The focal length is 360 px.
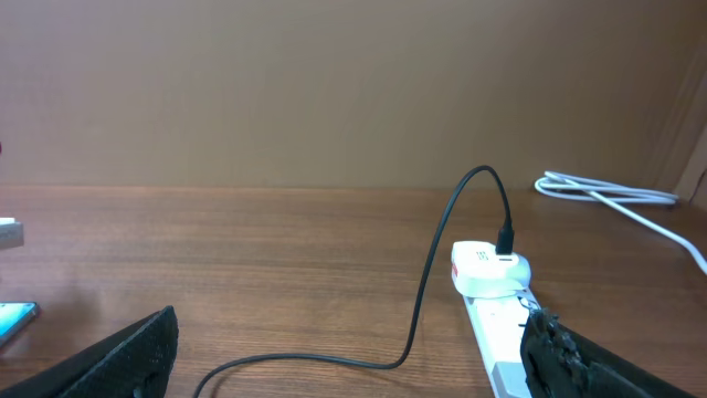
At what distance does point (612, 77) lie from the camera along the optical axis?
1.788 ft

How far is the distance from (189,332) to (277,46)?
414 mm

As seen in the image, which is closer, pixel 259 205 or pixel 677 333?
pixel 677 333

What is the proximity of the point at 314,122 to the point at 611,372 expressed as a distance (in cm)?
56.2

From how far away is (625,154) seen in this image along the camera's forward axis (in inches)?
23.51

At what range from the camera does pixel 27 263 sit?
17.04 inches

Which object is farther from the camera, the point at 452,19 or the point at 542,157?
the point at 542,157

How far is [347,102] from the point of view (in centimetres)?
57.6

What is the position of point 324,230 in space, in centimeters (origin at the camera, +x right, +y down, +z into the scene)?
(-3.7, 4.6, 50.3)

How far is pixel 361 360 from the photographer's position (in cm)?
30.4

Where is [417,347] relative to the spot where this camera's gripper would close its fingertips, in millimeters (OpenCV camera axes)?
(59, 98, 221)

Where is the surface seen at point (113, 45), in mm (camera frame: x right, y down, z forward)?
(-367, -235, 549)

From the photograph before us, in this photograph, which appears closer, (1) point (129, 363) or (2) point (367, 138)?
(1) point (129, 363)

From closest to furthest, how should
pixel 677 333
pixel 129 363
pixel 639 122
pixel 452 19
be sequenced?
pixel 129 363, pixel 677 333, pixel 452 19, pixel 639 122

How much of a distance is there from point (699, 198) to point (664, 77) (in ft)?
0.690

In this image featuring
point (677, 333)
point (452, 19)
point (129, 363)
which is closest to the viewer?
point (129, 363)

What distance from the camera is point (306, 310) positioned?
360mm

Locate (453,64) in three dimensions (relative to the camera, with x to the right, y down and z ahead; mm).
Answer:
(157, -203, 545)

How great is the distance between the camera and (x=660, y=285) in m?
0.392

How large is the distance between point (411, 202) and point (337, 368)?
13.18 inches

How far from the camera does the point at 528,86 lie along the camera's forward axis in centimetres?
55.5

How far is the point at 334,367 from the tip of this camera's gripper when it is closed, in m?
0.231

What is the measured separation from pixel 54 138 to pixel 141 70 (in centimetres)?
21.9

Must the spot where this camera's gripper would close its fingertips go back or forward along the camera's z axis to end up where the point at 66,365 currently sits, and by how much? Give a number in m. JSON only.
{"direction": "back", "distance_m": 0.031}

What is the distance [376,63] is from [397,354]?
0.417 metres

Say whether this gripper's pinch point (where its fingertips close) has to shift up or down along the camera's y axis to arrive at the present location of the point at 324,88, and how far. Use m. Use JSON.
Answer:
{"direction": "up", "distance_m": 0.208}

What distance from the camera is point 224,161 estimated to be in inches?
24.73
